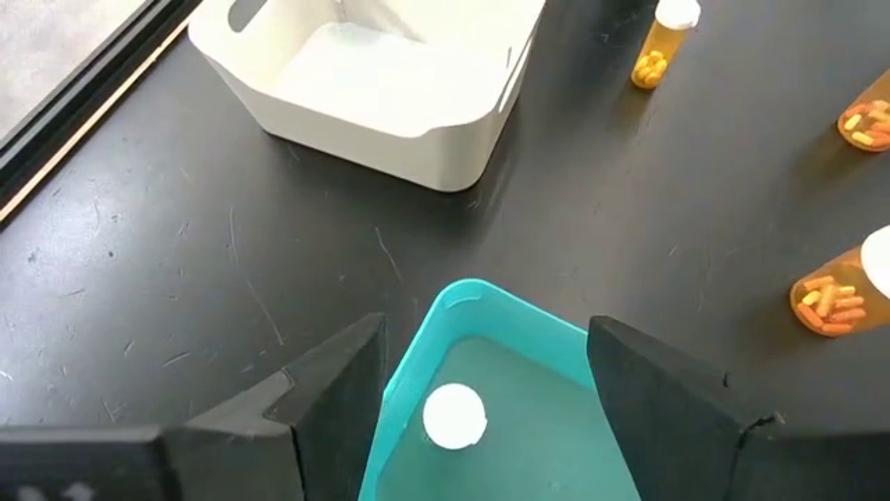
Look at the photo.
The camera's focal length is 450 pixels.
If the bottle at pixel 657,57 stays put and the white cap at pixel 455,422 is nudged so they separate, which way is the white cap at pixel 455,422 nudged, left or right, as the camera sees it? left
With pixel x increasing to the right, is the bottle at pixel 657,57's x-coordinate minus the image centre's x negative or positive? positive
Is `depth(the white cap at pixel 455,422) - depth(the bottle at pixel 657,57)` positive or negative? negative
